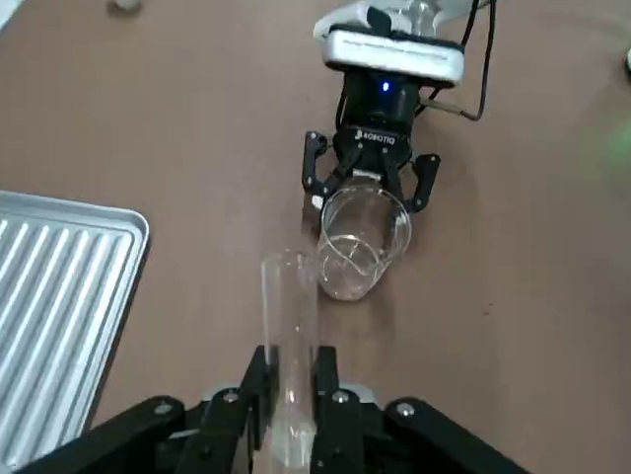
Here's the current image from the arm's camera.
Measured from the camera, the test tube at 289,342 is 14 cm away.
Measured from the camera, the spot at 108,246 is 38 cm away.
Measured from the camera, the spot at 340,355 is 37 cm away.
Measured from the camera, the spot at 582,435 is 36 cm away.
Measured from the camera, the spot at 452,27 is 63 cm away.
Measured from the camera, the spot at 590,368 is 39 cm away.
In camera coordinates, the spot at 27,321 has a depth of 34 cm.
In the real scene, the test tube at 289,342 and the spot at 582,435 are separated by 38 cm, point to point.
